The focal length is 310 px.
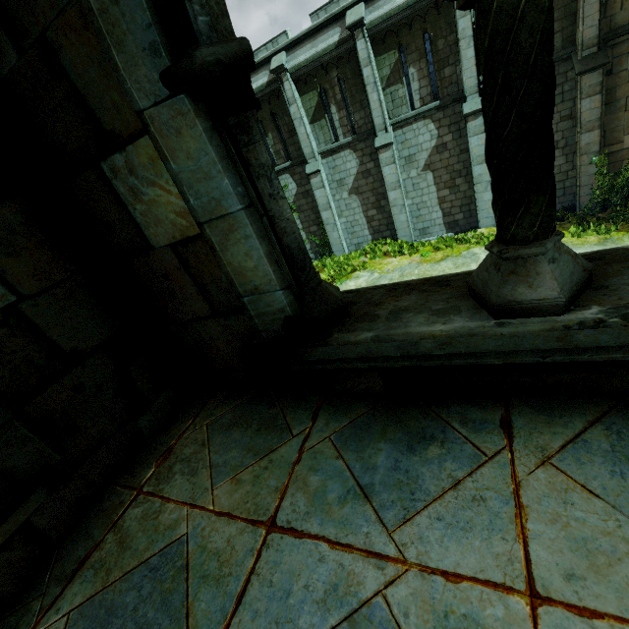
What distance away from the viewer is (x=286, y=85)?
1452cm

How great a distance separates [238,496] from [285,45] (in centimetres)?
1777

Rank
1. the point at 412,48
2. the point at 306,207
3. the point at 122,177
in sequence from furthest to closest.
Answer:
the point at 306,207 → the point at 412,48 → the point at 122,177

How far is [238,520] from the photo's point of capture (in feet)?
4.34

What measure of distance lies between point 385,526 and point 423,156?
1628cm

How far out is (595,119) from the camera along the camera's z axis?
11.5m

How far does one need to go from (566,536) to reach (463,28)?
1609cm

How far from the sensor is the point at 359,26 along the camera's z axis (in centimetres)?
1241

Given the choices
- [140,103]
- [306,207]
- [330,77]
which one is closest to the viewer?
[140,103]

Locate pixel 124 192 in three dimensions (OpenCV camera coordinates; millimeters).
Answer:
(-878, -565, 1452)

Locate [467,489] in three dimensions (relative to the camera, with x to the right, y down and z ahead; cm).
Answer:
(54, 62, 111)

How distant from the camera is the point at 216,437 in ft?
5.90

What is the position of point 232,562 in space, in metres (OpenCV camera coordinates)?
(-0.31, 0.94, 1.19)

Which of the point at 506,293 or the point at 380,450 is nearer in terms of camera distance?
the point at 506,293

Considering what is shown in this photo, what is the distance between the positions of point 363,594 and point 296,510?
0.38 m

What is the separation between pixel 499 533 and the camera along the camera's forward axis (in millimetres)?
973

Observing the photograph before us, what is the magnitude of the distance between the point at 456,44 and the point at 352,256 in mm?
9304

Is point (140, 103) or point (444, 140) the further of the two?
point (444, 140)

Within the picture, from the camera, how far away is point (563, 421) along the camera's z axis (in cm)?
118

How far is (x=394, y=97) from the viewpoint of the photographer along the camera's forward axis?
13758 mm

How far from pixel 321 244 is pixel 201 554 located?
17.9 meters

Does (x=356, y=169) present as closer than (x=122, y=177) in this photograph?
No

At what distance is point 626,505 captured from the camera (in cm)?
92
